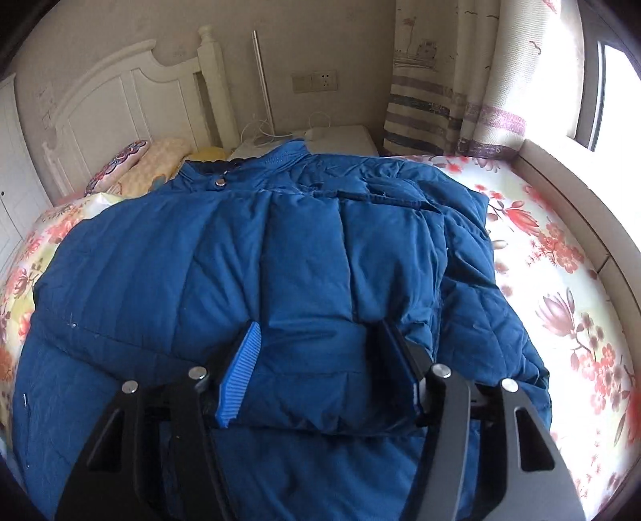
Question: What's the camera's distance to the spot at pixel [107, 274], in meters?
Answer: 0.135 m

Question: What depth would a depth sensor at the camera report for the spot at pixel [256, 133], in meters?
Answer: 0.900 m

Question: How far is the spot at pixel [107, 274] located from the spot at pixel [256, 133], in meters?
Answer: 0.945 m

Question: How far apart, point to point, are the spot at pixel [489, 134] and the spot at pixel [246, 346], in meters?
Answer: 0.386 m

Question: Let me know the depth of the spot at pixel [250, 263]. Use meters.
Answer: 0.134 m

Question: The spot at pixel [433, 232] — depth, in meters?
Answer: 0.137 m

